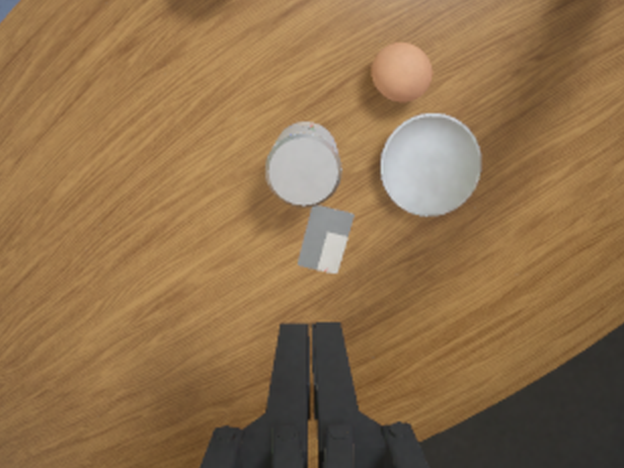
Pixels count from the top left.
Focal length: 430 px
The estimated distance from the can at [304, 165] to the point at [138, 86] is 247 mm.
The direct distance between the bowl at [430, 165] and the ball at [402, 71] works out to 137 mm.
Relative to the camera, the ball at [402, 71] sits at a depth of 416 mm.
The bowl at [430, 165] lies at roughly 513 mm from the camera.
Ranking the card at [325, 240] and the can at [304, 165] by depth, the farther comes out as the card.
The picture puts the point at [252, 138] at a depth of 508 mm.
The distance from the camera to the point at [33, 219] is 545 mm.
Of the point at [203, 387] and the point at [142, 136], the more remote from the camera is the point at [203, 387].
